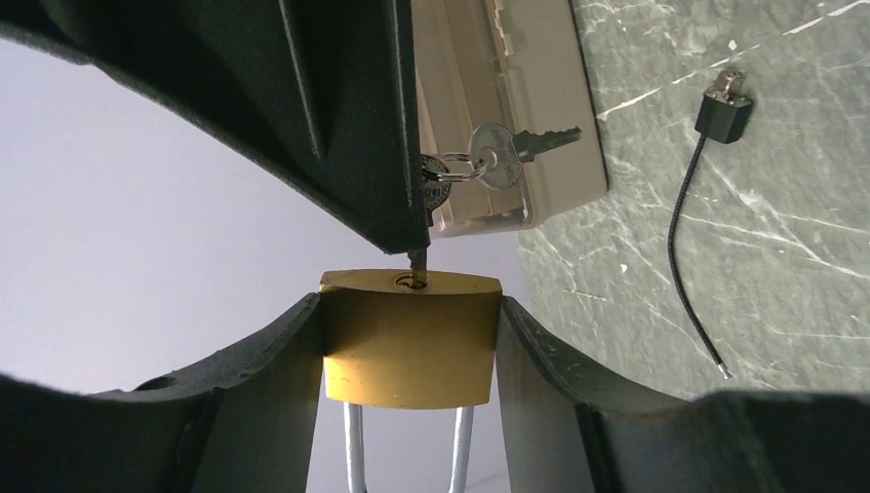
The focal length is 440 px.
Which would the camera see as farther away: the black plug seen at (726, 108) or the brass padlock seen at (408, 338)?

The black plug

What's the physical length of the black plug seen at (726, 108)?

5.2 cm

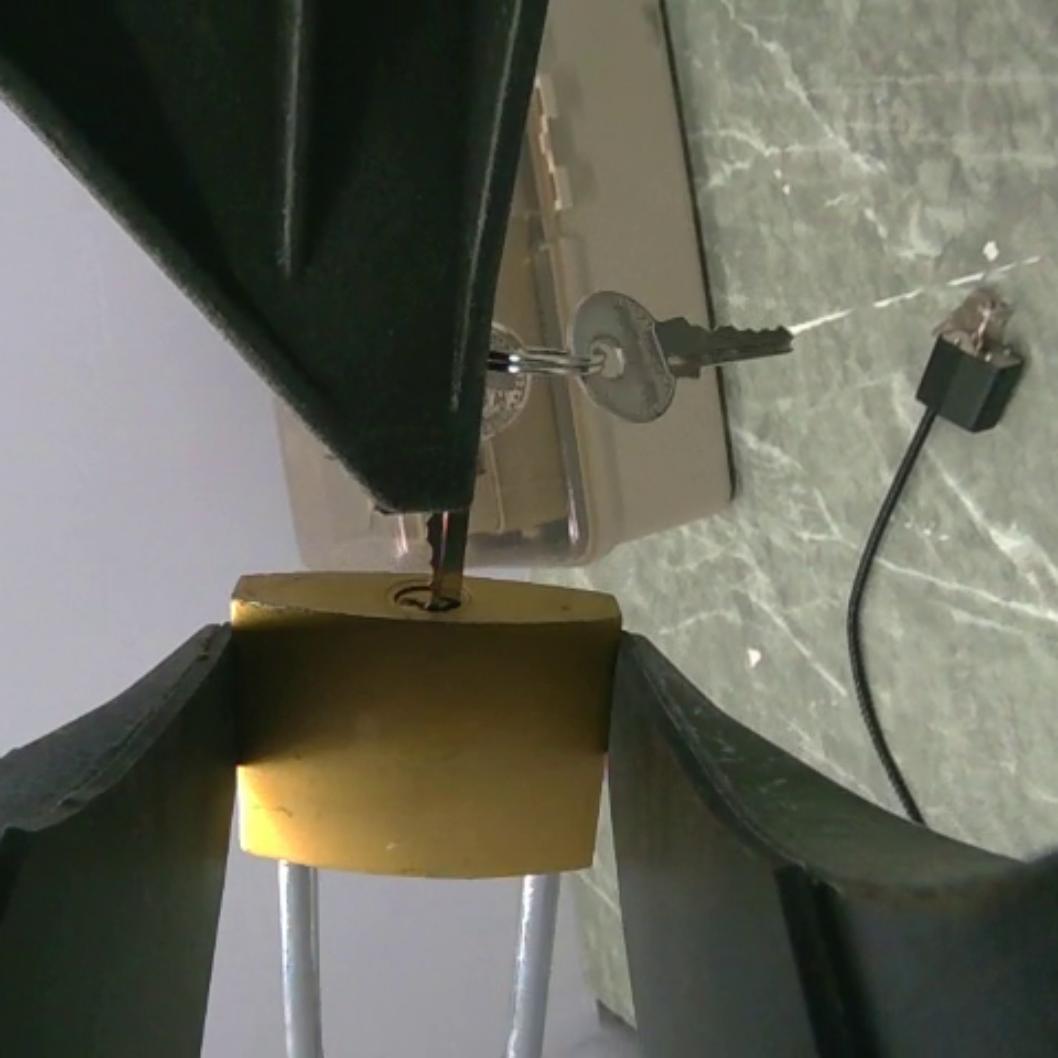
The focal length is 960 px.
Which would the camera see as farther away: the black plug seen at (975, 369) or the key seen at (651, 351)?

The black plug

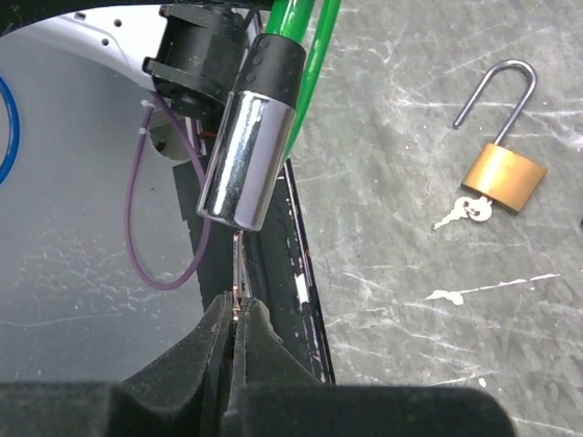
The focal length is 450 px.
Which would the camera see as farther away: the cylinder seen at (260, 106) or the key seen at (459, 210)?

The key

